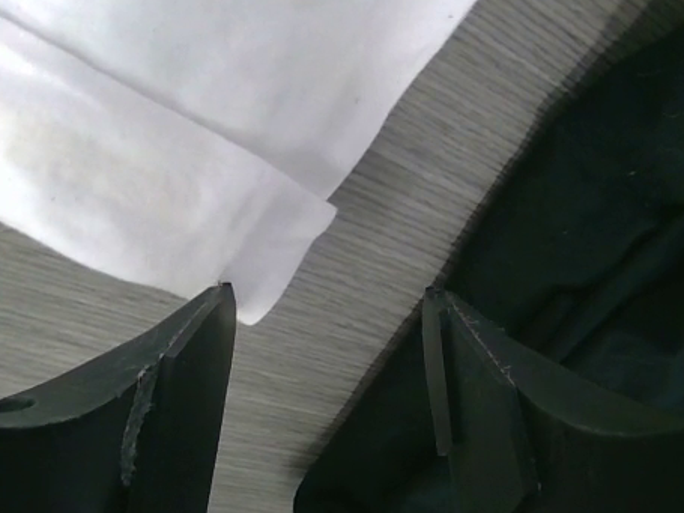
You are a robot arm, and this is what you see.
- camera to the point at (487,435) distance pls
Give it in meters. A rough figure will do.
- 0.09m.
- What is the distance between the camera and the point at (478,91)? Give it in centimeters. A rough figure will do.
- 16cm.
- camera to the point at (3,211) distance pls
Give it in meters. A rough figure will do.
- 0.14m.
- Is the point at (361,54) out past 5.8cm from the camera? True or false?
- True.
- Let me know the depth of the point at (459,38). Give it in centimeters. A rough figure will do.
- 15cm.
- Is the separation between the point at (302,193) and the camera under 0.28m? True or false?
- True.
